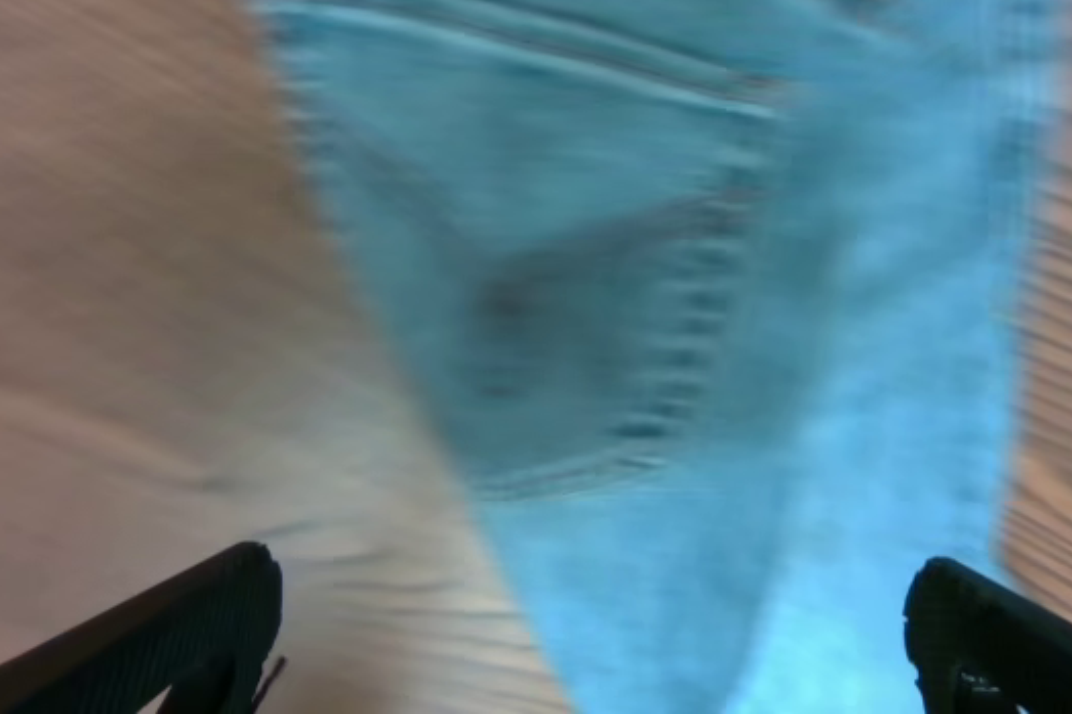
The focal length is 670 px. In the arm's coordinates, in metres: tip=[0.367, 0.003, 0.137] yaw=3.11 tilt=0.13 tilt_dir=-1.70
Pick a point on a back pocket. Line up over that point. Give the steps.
Back pocket: pixel (534, 152)
Spot straight below the gripper: (590, 307)
Offset right in the picture: about -0.019 m
Offset up in the picture: about 0.052 m
Picture right, in the arm's axes = (cos(yaw), sin(yaw)) = (cos(3.11), sin(3.11)) = (-1.000, 0.032)
Picture up, in the arm's axes = (-sin(yaw), cos(yaw)) = (-0.032, -1.000)
Move = offset right * picture right + offset up * picture up = -0.019 * (-1.000, 0.032) + 0.052 * (-0.032, -1.000) = (0.017, -0.053) m
Target = tip + move = (0.367, 0.003) + (0.017, -0.053) = (0.384, -0.050) m
Distance to move = sqrt(0.017^2 + (-0.053)^2) = 0.056 m
Lined up already (within 0.02 m)? 0.056 >= 0.02, so no
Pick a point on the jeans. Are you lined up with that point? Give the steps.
Jeans: pixel (674, 181)
Spot straight below the gripper: (590, 307)
Offset right in the picture: about 0.027 m
Offset up in the picture: about 0.044 m
Picture right, in the arm's axes = (cos(yaw), sin(yaw)) = (cos(3.11), sin(3.11)) = (-1.000, 0.032)
Picture up, in the arm's axes = (-sin(yaw), cos(yaw)) = (-0.032, -1.000)
Move = offset right * picture right + offset up * picture up = 0.027 * (-1.000, 0.032) + 0.044 * (-0.032, -1.000) = (-0.028, -0.043) m
Target = tip + move = (0.367, 0.003) + (-0.028, -0.043) = (0.339, -0.040) m
Distance to move = sqrt((-0.028)^2 + (-0.043)^2) = 0.051 m
Lined up (within 0.02 m)? 0.051 >= 0.02, so no
